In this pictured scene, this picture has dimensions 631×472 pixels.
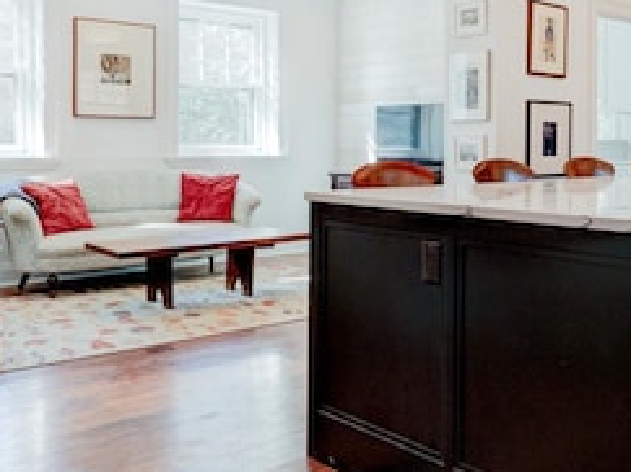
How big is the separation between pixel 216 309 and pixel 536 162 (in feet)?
7.54

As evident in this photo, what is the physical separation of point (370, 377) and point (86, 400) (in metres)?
1.47

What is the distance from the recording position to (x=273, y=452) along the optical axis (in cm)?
280

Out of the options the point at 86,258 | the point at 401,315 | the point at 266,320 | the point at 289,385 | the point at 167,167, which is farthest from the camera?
the point at 167,167

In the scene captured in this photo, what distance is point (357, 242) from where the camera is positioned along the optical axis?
247cm

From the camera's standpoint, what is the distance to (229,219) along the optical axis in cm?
656

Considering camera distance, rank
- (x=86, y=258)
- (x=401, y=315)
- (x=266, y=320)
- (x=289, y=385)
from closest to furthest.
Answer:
(x=401, y=315) < (x=289, y=385) < (x=266, y=320) < (x=86, y=258)

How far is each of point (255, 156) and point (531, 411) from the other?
19.6 ft

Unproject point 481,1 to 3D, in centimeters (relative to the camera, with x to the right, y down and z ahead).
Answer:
(110, -155, 486)

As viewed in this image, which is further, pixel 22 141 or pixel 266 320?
pixel 22 141

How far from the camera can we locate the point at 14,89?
6618 millimetres

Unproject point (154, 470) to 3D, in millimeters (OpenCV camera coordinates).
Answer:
(-482, 737, 2715)

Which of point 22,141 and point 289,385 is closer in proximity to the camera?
point 289,385

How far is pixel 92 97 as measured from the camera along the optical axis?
677cm

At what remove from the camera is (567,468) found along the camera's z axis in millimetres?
1844

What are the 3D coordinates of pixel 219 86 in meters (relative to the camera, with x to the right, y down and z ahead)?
(-0.86, -1.43, 7.51)

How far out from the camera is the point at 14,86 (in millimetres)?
6612

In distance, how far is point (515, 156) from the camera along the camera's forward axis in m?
4.99

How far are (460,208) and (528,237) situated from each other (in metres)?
0.21

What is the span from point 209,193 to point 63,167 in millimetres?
1156

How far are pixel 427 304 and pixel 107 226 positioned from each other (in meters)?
4.65

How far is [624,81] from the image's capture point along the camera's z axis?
19.8ft
